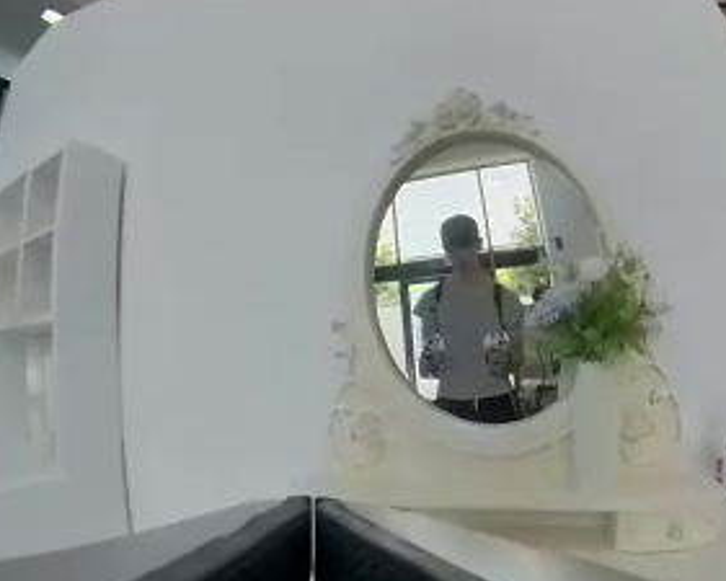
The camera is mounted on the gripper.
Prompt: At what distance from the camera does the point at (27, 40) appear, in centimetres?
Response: Approximately 262.8 cm

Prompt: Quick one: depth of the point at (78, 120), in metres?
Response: Approximately 1.307 m

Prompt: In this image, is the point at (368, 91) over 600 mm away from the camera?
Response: Yes

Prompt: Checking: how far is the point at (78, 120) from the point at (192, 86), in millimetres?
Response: Approximately 714 mm

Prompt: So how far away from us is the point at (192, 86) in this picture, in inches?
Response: Approximately 41.1 in

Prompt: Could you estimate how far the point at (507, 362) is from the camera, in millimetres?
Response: Approximately 682 mm

